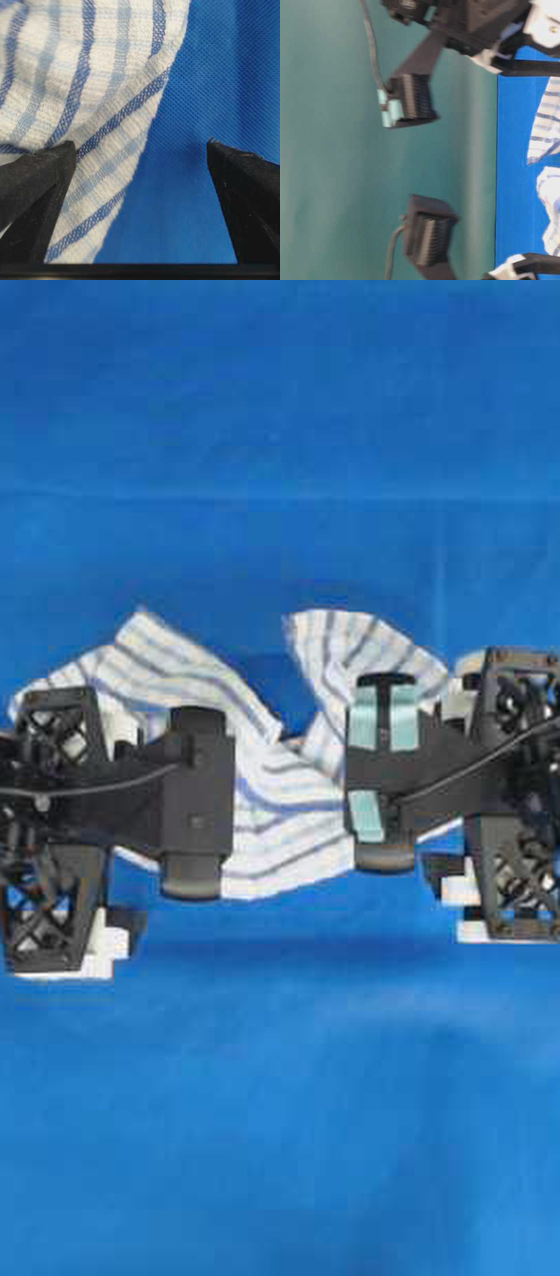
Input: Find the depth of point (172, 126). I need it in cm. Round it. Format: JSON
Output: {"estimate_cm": 17}
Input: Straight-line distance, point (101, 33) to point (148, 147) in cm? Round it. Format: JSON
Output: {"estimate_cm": 6}
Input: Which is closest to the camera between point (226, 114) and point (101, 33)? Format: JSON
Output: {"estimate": "point (101, 33)"}
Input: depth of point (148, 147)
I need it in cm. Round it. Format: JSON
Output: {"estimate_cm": 17}
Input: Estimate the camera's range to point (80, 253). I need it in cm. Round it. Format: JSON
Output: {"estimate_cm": 17}
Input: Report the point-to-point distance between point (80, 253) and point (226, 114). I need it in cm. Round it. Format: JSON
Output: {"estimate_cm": 9}
